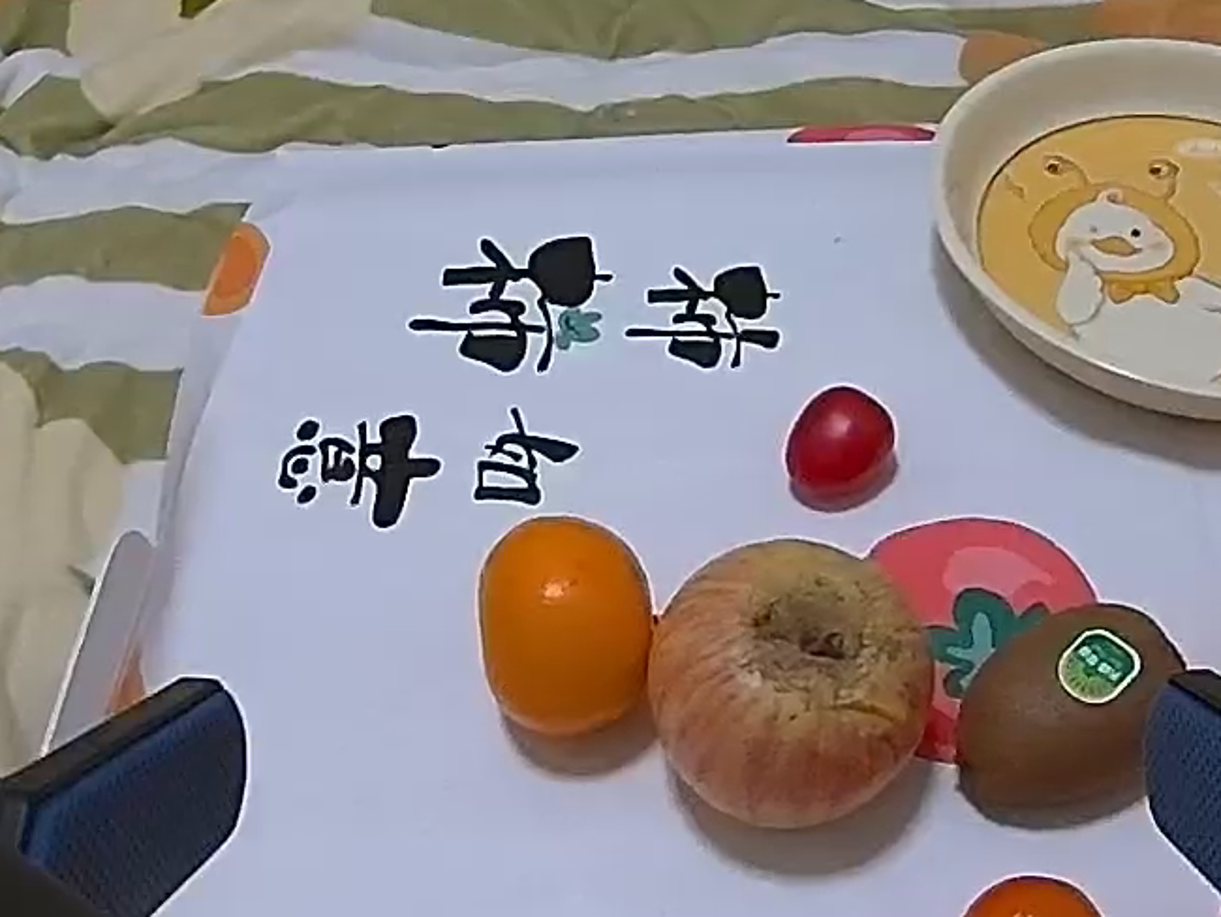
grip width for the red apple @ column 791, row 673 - 7 centimeters.
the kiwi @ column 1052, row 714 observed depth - 34 centimeters.
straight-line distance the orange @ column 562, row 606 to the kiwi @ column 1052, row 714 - 13 centimeters.
